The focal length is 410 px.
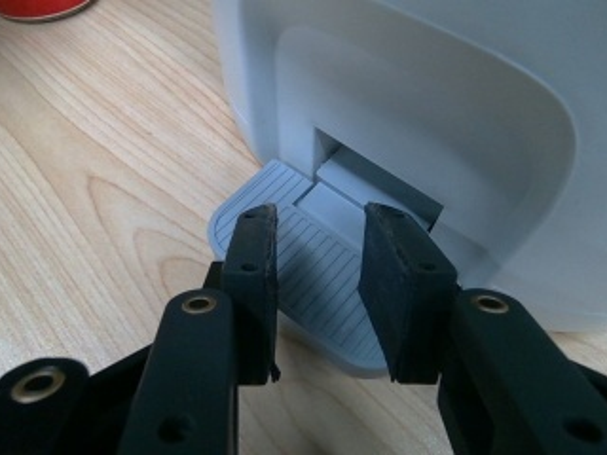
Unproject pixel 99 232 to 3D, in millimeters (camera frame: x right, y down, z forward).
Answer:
(-66, 2, 131)

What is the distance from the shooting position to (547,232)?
0.080 m

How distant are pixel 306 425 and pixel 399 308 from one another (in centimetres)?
4.5

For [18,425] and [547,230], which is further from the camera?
[547,230]

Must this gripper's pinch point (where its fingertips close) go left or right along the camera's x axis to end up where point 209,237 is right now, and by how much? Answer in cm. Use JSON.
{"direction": "left", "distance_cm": 3.0}

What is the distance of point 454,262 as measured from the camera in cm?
9.4

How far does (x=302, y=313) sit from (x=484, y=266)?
0.139 ft

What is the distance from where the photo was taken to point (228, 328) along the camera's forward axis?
0.209ft

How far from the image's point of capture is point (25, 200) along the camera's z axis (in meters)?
0.137

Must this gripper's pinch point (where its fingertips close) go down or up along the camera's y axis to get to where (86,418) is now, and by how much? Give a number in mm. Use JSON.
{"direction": "down", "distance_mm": 20}

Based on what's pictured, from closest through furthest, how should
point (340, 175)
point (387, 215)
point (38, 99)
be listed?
point (387, 215)
point (340, 175)
point (38, 99)

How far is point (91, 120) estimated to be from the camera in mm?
159

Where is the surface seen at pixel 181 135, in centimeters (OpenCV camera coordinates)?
(-4.7, -3.5, 15.5)

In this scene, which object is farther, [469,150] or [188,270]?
[188,270]

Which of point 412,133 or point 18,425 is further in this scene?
point 412,133

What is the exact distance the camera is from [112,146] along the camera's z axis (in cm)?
15.1

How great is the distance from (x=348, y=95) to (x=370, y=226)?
3.0cm

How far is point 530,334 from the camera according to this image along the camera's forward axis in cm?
6.3

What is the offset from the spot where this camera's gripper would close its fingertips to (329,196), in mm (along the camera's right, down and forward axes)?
(3, -15, 2)

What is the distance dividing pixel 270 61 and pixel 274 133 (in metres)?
0.026

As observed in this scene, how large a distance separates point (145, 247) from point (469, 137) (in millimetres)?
98

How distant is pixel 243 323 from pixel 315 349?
0.030m

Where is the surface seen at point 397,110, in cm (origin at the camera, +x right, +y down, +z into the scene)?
(1.9, -2.4, 8.5)

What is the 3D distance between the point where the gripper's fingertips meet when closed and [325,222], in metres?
0.009

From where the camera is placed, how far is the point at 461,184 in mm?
88

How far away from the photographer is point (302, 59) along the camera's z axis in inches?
3.69

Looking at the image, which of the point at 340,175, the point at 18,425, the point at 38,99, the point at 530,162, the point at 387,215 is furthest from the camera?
the point at 38,99
